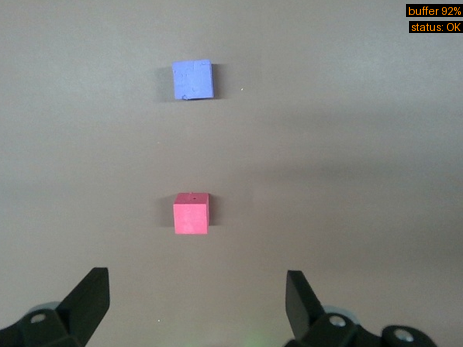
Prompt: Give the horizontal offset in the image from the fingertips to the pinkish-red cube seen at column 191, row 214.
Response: For the pinkish-red cube seen at column 191, row 214: 3.8 cm to the left.

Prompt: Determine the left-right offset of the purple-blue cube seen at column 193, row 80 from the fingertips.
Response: About 2.8 cm to the left, I think.

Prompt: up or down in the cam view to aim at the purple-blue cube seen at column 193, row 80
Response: The gripper should go up.

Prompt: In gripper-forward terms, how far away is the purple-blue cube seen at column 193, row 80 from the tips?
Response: Approx. 33.6 cm.

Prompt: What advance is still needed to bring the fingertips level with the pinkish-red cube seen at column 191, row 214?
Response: Approximately 37.8 cm.

